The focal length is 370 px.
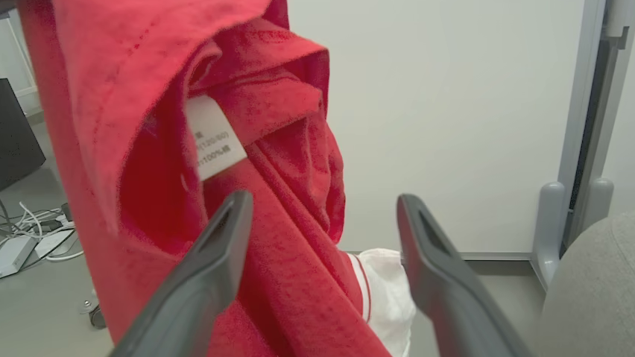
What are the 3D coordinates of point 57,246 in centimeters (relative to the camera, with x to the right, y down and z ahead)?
(-82.0, 21.3, 114.3)

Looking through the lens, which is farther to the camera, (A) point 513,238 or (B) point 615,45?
(A) point 513,238

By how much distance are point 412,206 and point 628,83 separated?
66.6cm

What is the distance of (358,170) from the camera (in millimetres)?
709

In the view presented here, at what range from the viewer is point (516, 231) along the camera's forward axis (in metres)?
0.70

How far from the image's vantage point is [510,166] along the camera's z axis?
2.112 feet

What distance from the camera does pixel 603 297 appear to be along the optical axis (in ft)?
1.09

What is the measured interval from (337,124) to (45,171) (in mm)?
1810

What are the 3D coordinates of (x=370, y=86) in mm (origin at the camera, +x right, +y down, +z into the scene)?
(91, -160, 628)

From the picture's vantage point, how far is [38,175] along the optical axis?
1.79 meters

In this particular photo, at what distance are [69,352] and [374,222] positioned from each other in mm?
704

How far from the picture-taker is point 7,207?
4.913ft

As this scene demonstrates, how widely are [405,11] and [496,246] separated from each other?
0.49 metres

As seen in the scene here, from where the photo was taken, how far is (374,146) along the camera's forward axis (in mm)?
678

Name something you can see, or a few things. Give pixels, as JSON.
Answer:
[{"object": "white label", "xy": [215, 136]}, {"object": "garment", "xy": [151, 67]}]

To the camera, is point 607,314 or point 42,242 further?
point 42,242

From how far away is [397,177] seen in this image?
2.291 feet

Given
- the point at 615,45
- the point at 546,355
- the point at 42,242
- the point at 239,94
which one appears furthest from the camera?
the point at 42,242
